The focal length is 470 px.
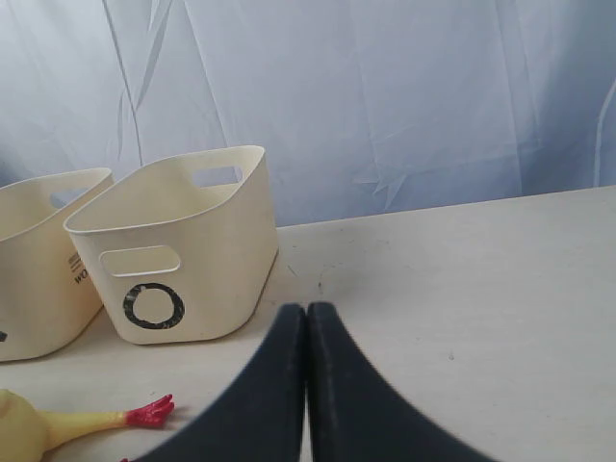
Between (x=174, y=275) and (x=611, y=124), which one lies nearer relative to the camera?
(x=174, y=275)

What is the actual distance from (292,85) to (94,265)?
0.445 m

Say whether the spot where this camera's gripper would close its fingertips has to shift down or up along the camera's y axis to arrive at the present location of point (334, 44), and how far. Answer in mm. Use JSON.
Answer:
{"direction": "up", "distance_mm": 290}

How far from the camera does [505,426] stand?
1.134 ft

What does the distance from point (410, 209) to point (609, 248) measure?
351mm

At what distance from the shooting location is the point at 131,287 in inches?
18.46

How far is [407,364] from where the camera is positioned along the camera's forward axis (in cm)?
42.0

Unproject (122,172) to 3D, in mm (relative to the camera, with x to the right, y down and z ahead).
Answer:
(-345, -72, 897)

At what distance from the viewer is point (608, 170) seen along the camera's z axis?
76.8cm

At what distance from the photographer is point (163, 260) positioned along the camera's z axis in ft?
1.497

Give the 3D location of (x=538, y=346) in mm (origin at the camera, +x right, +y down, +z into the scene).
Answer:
(200, 116, 412)

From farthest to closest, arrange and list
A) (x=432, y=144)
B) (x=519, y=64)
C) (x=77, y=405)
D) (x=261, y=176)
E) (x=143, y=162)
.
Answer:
(x=143, y=162) → (x=432, y=144) → (x=519, y=64) → (x=261, y=176) → (x=77, y=405)

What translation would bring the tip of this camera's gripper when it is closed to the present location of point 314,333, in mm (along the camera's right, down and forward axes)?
(2, -7, -22)

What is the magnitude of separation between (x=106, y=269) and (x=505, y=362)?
1.224 feet

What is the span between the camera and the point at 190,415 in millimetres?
410

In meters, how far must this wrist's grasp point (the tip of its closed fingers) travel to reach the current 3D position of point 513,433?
0.293

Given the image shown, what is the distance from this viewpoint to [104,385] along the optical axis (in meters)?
0.467

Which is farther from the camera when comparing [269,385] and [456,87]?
[456,87]

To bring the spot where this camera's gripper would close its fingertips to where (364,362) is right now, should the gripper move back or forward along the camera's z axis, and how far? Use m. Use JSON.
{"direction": "back", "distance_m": 0.032}

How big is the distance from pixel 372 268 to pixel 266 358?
49.9cm

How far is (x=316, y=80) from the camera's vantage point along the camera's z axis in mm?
768

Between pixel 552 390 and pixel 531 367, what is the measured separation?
0.027 m

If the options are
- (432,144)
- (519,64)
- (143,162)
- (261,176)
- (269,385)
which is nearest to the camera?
(269,385)

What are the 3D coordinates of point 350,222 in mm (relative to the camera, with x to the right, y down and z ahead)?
(66, 18, 707)

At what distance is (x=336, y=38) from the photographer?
0.736 metres

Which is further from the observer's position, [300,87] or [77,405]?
[300,87]

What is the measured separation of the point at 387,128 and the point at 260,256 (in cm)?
34.9
